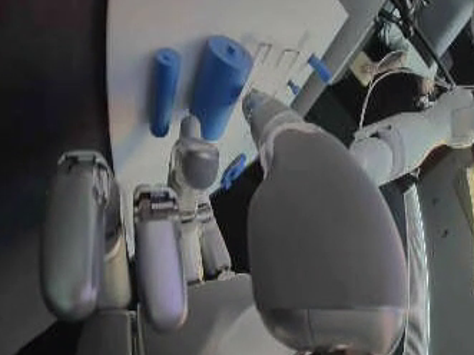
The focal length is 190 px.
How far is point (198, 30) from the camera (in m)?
0.108
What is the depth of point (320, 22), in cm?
21.7
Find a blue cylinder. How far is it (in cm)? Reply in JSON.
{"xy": [218, 83], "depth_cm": 11.7}
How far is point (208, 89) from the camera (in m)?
0.122
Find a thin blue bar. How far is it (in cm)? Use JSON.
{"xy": [166, 89], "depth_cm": 10.1}
